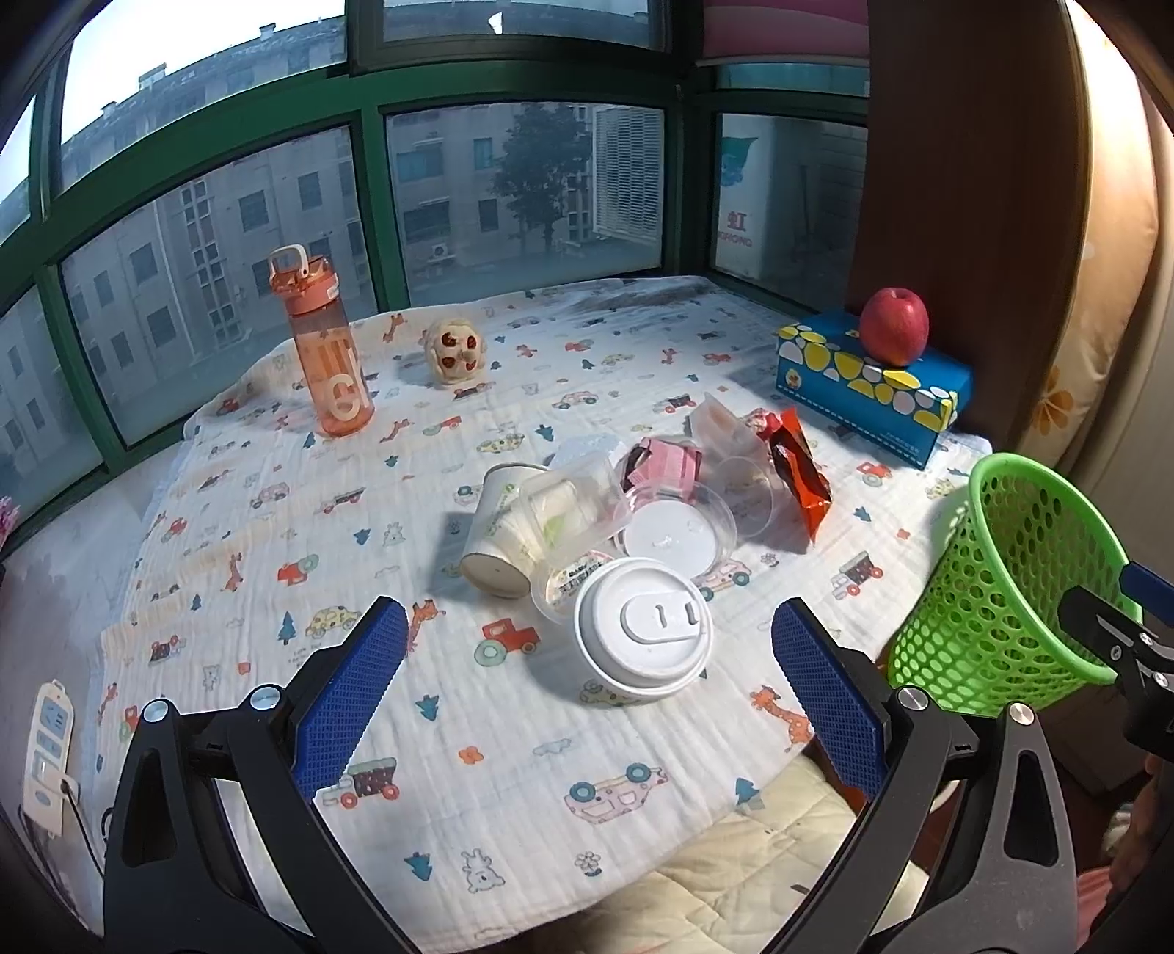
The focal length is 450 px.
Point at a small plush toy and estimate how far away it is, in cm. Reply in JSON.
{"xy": [454, 346], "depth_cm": 53.5}
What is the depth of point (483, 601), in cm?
31.6
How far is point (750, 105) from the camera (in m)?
0.611
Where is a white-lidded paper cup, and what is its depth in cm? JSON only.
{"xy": [499, 558], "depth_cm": 28.4}
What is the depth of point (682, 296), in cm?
82.2
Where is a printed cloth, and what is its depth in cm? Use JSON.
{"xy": [279, 531], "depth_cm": 36.9}
